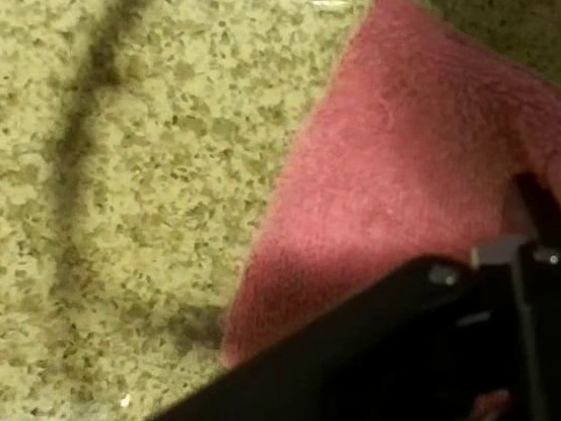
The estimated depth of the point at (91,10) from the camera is 0.269 metres.
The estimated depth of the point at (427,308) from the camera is 0.111 metres.
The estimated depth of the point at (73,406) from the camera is 0.300 metres.
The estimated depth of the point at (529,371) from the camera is 0.089 metres.
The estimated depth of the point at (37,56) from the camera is 0.273 metres.
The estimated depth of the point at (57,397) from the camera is 0.299 metres.
